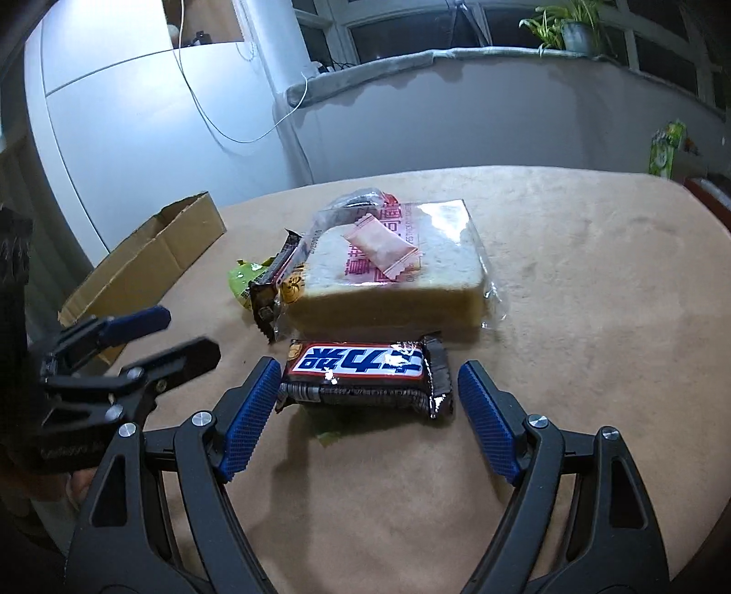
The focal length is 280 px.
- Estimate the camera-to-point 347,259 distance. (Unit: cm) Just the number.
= 15.2
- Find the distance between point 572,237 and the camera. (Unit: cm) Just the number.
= 17.2
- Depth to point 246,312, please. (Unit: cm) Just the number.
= 19.9
